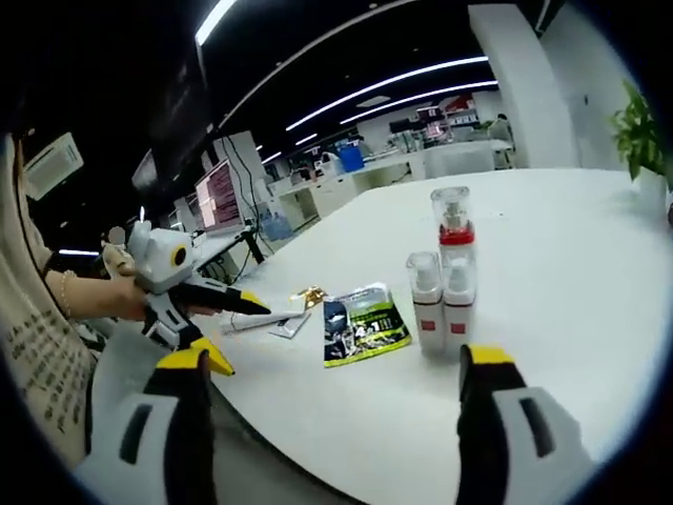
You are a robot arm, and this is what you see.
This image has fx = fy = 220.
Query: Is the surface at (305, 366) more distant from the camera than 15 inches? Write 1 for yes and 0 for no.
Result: 0
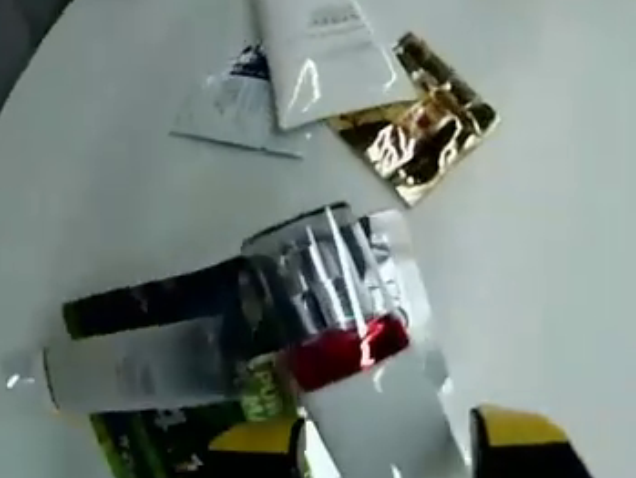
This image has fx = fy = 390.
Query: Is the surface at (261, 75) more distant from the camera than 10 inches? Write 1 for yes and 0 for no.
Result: 0
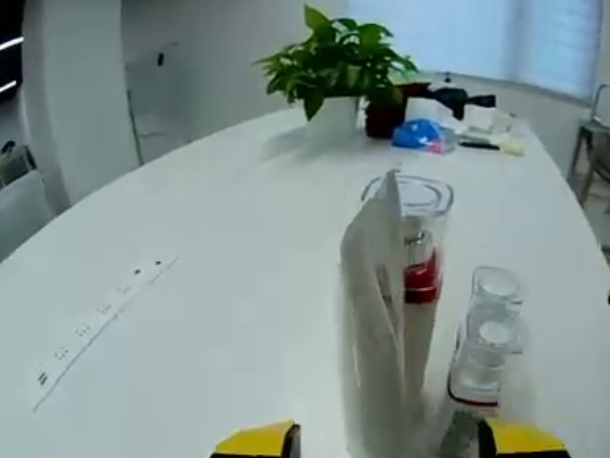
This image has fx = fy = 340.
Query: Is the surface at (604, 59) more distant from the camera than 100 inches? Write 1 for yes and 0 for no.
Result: 0
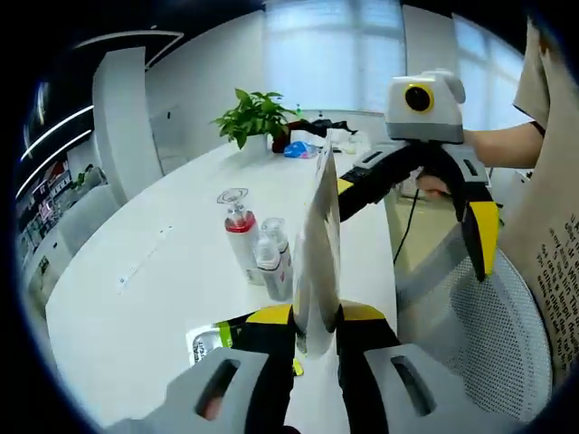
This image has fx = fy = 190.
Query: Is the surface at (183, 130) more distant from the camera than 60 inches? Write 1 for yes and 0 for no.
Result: 1
